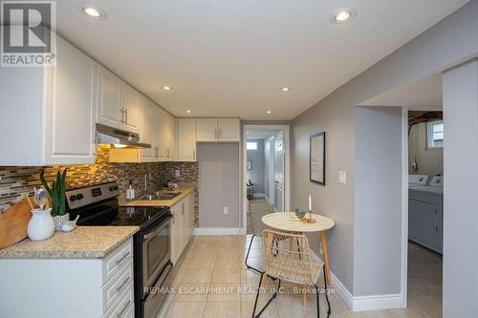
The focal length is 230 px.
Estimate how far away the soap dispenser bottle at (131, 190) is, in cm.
291.6
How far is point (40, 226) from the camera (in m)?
1.395
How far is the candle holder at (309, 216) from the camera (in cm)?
251.6
